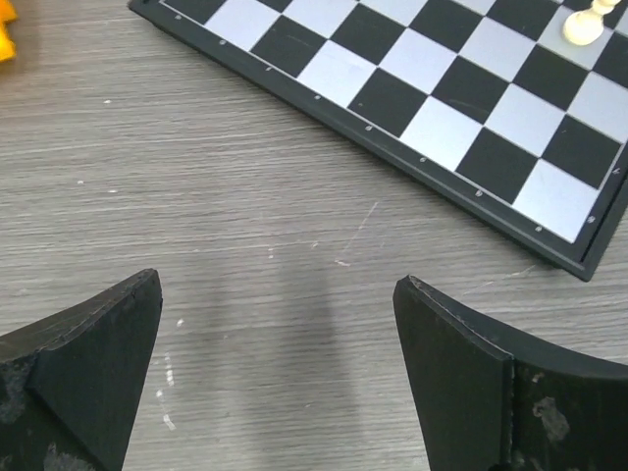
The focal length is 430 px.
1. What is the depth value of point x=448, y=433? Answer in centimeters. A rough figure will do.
~10 centimeters
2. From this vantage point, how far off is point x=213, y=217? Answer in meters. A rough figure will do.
~0.25 meters
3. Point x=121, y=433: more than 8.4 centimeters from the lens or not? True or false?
True
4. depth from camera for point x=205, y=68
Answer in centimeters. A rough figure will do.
~28 centimeters
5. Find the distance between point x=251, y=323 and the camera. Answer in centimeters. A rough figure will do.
~23 centimeters
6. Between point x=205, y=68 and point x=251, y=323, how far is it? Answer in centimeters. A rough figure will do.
~17 centimeters
